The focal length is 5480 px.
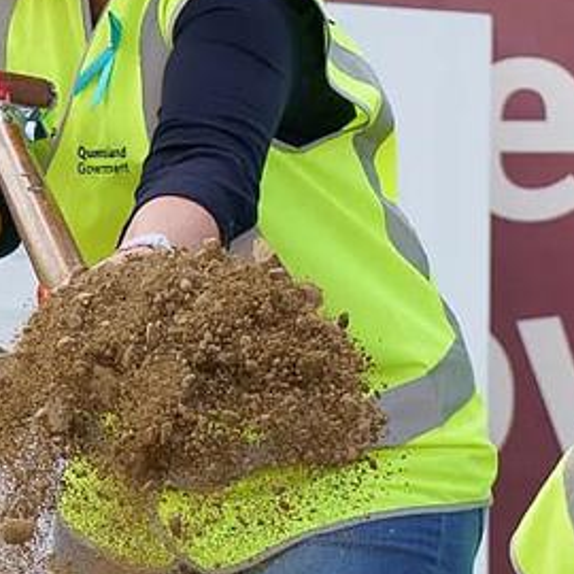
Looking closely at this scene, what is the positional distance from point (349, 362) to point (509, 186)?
4202mm

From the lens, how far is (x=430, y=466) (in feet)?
19.9

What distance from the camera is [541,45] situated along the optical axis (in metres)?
9.64

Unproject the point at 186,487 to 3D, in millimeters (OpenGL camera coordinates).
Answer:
(-105, -208, -5680)

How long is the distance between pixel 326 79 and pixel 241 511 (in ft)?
1.61

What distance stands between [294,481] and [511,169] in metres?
3.91

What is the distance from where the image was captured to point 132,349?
5.26 meters

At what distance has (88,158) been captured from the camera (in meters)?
6.11

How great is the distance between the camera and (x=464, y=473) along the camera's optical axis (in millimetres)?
6151

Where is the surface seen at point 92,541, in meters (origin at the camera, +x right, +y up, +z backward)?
(-0.23, -0.29, -6.36)

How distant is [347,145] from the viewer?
6131 mm

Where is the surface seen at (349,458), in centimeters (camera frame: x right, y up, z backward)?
(6, -17, -560)

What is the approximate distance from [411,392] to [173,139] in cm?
63

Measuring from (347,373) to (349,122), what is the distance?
0.67 m

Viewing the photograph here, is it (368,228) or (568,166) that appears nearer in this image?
(368,228)

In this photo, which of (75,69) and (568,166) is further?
(568,166)

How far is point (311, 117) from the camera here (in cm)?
606

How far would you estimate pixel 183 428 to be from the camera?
17.5 ft

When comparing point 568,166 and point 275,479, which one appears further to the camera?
point 568,166

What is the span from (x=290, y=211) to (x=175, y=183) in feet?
1.92

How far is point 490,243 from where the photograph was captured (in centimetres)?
960
